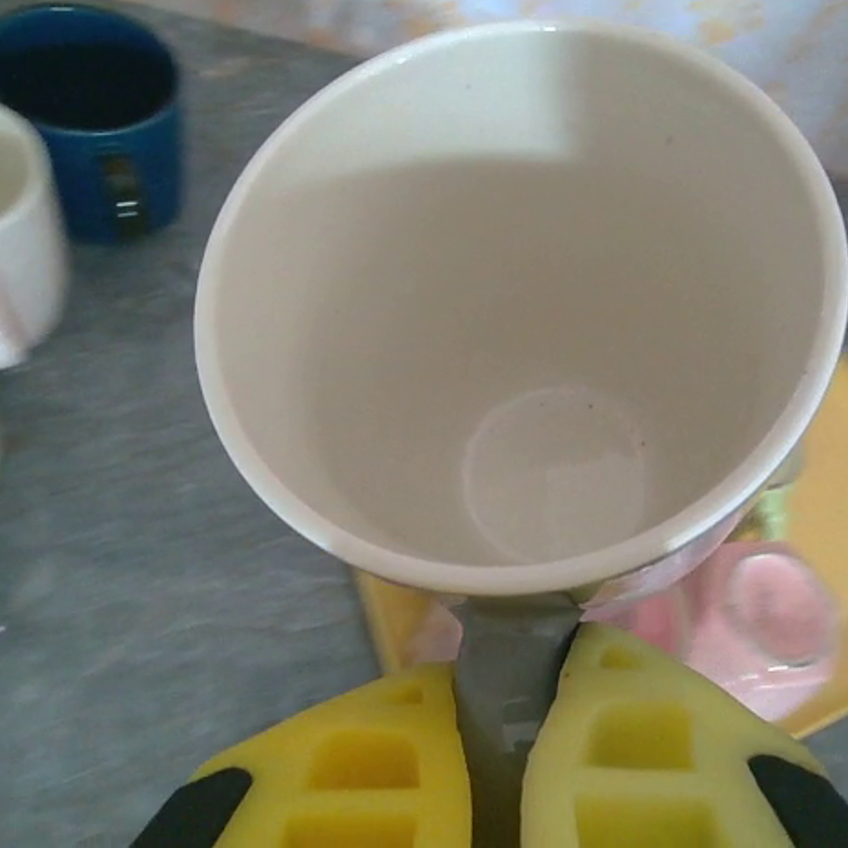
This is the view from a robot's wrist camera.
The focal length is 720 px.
The cream glazed ceramic mug seen at (520, 318) less wide than 5 cm? Write 1 for yes and 0 for no. 0
Tell me how far into the scene the cream glazed ceramic mug seen at (520, 318) sits, measured from the camera. Reply in plain English. The depth at the cream glazed ceramic mug seen at (520, 318) is 14.1 cm.
